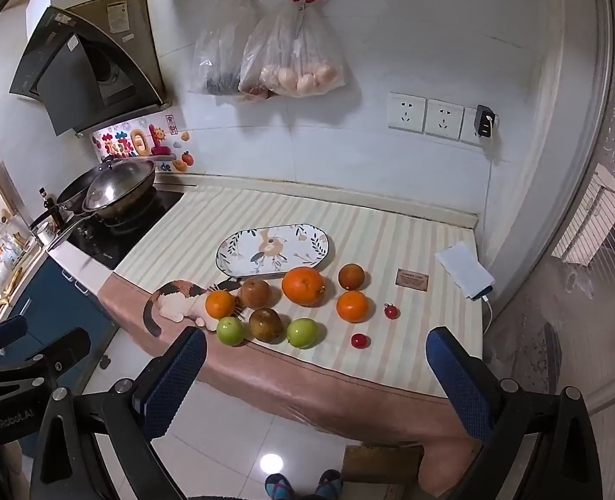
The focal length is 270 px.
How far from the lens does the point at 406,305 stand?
0.525m

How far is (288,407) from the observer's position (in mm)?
446

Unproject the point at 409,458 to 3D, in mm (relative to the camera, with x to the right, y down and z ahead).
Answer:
(360, 756, 685)

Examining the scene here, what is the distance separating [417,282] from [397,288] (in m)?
0.053

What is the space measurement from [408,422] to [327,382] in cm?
16.3

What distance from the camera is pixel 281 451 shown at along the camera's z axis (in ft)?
3.031

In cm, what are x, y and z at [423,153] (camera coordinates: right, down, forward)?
(29.2, -24.4, 59.5)

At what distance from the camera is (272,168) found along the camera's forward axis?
31.85 inches

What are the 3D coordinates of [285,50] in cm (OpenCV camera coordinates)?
(-5.1, -43.1, 45.3)

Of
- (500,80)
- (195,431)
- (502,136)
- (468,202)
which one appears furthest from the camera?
(195,431)

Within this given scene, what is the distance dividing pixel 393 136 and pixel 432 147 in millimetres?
101

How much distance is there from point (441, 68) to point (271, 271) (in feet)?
2.014

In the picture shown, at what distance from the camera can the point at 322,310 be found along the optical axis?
0.537m

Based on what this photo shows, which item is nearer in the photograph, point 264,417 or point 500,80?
point 500,80

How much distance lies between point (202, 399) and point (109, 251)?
840 mm

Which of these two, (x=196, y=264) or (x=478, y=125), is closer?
(x=478, y=125)

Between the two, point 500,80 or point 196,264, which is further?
point 196,264

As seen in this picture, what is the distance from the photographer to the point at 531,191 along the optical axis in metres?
0.404

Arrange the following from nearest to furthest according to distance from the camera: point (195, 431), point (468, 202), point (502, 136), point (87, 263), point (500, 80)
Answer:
point (500, 80) → point (502, 136) → point (468, 202) → point (87, 263) → point (195, 431)

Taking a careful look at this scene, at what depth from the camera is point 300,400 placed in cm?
41.1

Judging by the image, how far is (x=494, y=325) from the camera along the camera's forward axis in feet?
2.117

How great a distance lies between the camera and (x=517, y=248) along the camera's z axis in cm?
50.1

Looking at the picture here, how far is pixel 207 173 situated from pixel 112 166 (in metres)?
0.379
